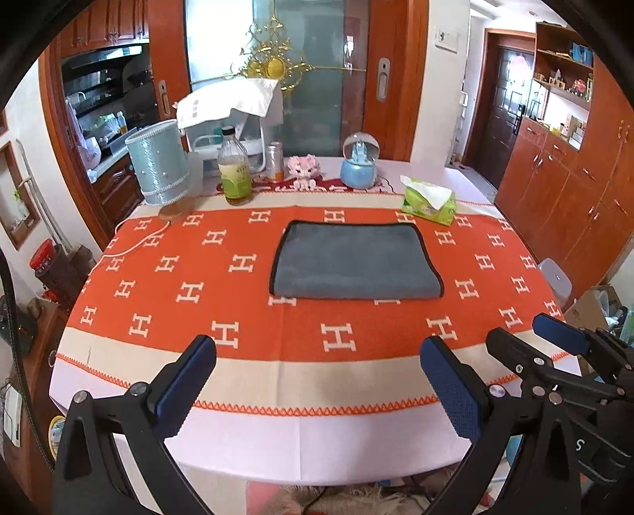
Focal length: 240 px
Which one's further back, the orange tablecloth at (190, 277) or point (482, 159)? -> point (482, 159)
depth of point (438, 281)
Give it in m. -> approx. 0.390 m
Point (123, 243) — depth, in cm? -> approx. 49.6 cm
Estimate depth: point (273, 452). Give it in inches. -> approx. 9.4 in
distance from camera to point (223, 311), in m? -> approx. 0.381 m
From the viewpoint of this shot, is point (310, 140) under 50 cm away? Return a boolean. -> false
